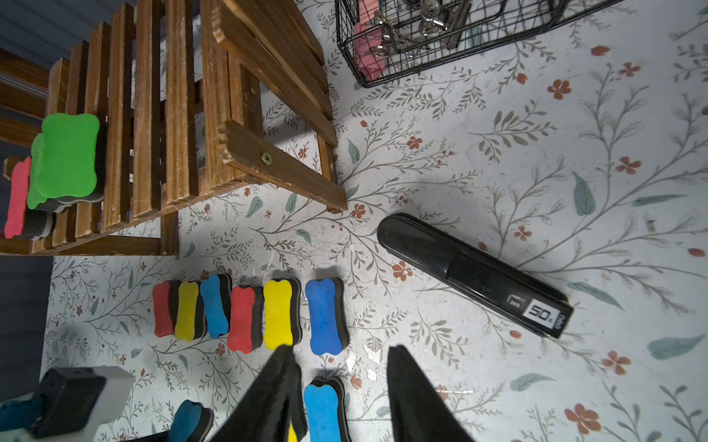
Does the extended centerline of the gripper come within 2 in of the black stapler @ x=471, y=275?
no
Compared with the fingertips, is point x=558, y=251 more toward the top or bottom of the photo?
Top.
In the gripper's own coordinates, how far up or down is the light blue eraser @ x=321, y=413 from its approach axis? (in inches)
7.3 in down.
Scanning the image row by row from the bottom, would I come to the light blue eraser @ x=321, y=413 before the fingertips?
Yes.
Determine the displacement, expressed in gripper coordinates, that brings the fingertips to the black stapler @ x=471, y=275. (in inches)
3.7 in to the right, then 1.2 in down, then 3.4 in forward.
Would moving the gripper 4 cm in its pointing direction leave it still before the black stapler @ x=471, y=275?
yes
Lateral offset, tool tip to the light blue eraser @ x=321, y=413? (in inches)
0.9 in to the left.
